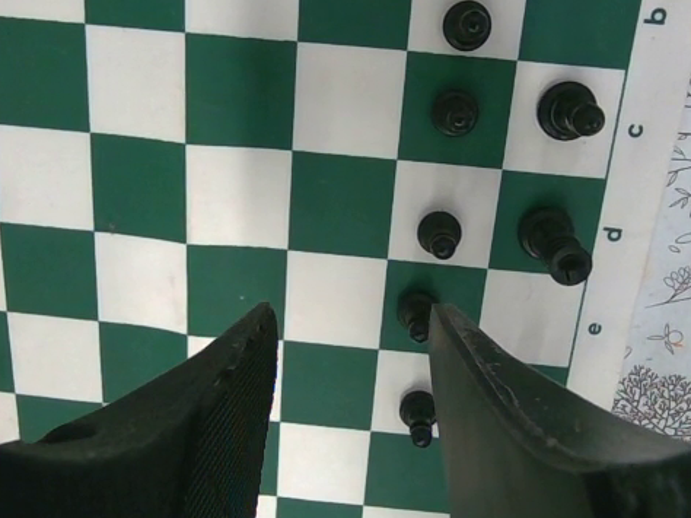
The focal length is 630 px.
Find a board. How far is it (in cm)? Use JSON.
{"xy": [198, 69], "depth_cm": 21.5}
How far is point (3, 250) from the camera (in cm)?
23.9
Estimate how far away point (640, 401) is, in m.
0.247
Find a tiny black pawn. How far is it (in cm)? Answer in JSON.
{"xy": [468, 22], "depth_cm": 19.3}
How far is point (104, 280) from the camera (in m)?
0.241
